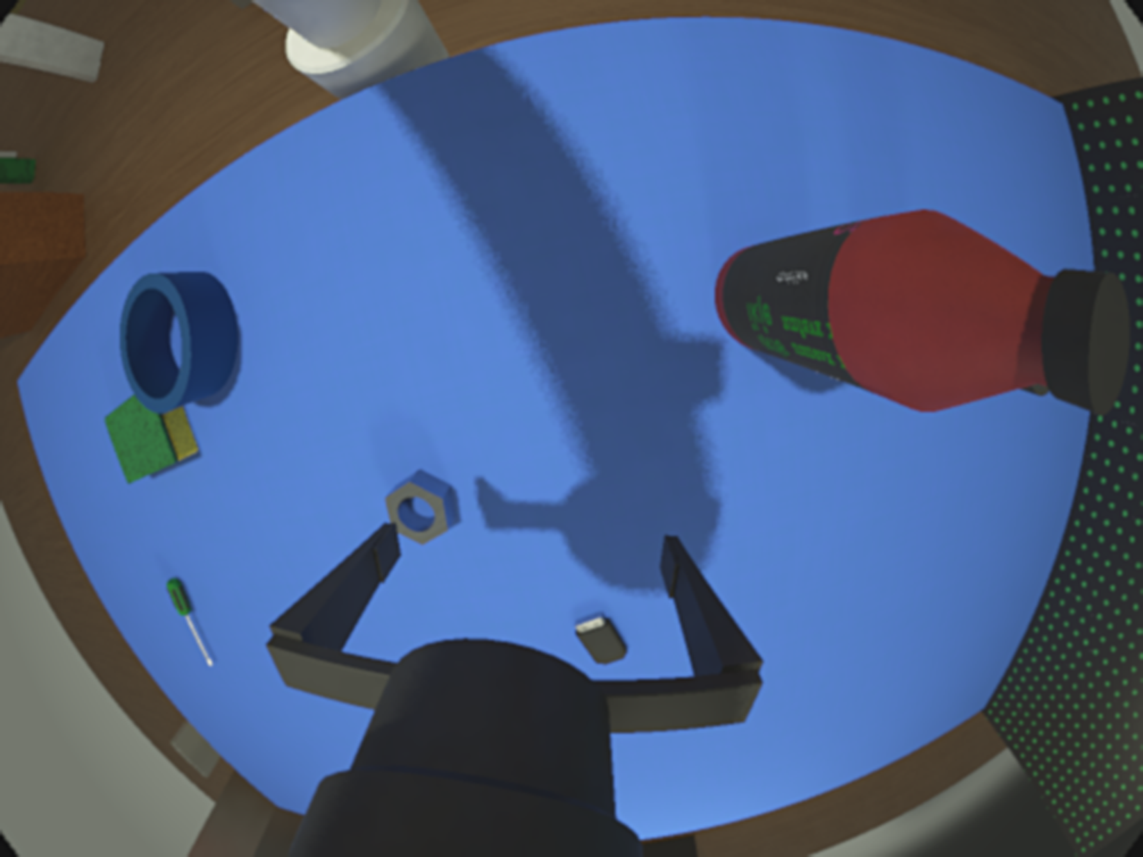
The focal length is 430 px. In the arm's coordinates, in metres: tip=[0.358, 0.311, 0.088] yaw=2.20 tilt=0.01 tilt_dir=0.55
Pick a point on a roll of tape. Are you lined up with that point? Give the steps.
Roll of tape: at (199, 336)
Going straight down, the gripper lands at: (543, 462)
Gap right in the image ≈ -0.217 m
Gap up in the image ≈ 0.088 m
Image right, in the arm's axes = (cos(yaw), sin(yaw)) = (cos(2.20), sin(2.20)) = (-0.589, 0.808)
Image up, in the arm's axes = (-sin(yaw), cos(yaw)) = (-0.808, -0.589)
Move = gap right · image right + gap up · image up = -0.217 · (-0.589, 0.808) + 0.088 · (-0.808, -0.589) = (0.057, -0.227) m
New position = tip + move = (0.358, 0.311) + (0.057, -0.227) = (0.415, 0.084) m
Length of the move = √(0.057² + (-0.227)²) = 0.234 m
Lined up (within 0.02 m)? 0.234 ≥ 0.02, so no
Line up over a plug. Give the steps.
Plug: at (600, 640)
Going straight down, the gripper lands at: (543, 462)
Gap right in the image ≈ 0.042 m
Gap up in the image ≈ -0.136 m
Image right, in the arm's axes = (cos(yaw), sin(yaw)) = (cos(2.20), sin(2.20)) = (-0.589, 0.808)
Image up, in the arm's axes = (-sin(yaw), cos(yaw)) = (-0.808, -0.589)
Move = gap right · image right + gap up · image up = 0.042 · (-0.589, 0.808) + (-0.136) · (-0.808, -0.589) = (0.085, 0.114) m
New position = tip + move = (0.358, 0.311) + (0.085, 0.114) = (0.443, 0.425) m
Length of the move = √(0.085² + 0.114²) = 0.142 m
Lined up already (within 0.02 m)? 0.142 ≥ 0.02, so no
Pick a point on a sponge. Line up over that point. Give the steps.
Sponge: at (149, 438)
Going straight down, the gripper lands at: (543, 462)
Gap right in the image ≈ -0.316 m
Gap up in the image ≈ 0.013 m
Image right, in the arm's axes = (cos(yaw), sin(yaw)) = (cos(2.20), sin(2.20)) = (-0.589, 0.808)
Image up, in the arm's axes = (-sin(yaw), cos(yaw)) = (-0.808, -0.589)
Move = gap right · image right + gap up · image up = -0.316 · (-0.589, 0.808) + 0.013 · (-0.808, -0.589) = (0.176, -0.263) m
New position = tip + move = (0.358, 0.311) + (0.176, -0.263) = (0.534, 0.048) m
Length of the move = √(0.176² + (-0.263)²) = 0.316 m
Lined up already (within 0.02 m)? 0.316 ≥ 0.02, so no
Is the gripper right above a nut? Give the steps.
Nut: at (415, 520)
Going straight down, the gripper lands at: (543, 462)
Gap right in the image ≈ -0.082 m
Gap up in the image ≈ -0.040 m
Image right, in the arm's axes = (cos(yaw), sin(yaw)) = (cos(2.20), sin(2.20)) = (-0.589, 0.808)
Image up, in the arm's axes = (-sin(yaw), cos(yaw)) = (-0.808, -0.589)
Move = gap right · image right + gap up · image up = -0.082 · (-0.589, 0.808) + (-0.040) · (-0.808, -0.589) = (0.081, -0.043) m
New position = tip + move = (0.358, 0.311) + (0.081, -0.043) = (0.439, 0.268) m
Length of the move = √(0.081² + (-0.043)²) = 0.092 m
Lined up (within 0.02 m)? 0.092 ≥ 0.02, so no
